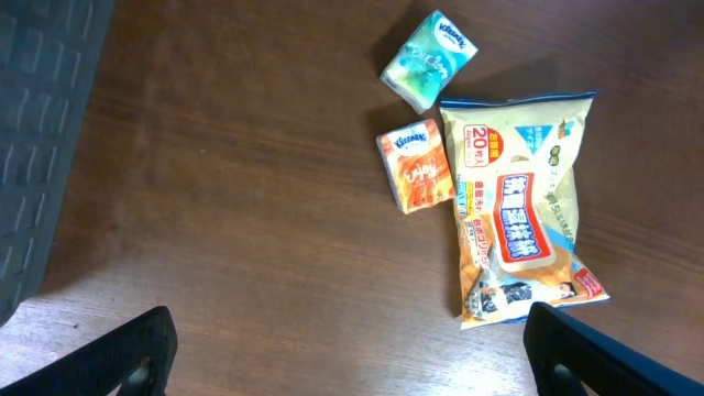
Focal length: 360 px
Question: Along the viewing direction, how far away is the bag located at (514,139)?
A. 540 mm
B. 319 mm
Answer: B. 319 mm

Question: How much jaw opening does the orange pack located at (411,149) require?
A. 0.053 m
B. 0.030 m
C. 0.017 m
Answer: A. 0.053 m

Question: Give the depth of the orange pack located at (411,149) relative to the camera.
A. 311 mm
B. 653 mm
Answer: A. 311 mm

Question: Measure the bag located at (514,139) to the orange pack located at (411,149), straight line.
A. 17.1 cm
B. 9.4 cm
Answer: B. 9.4 cm

